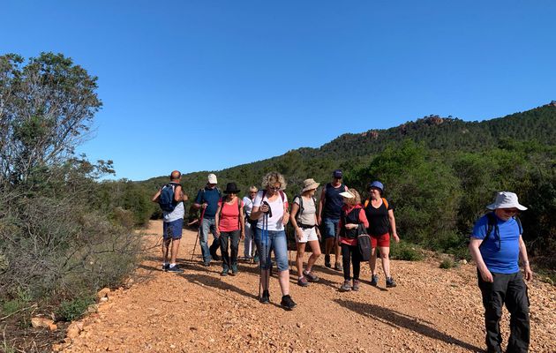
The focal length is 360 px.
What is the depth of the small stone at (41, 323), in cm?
408.2
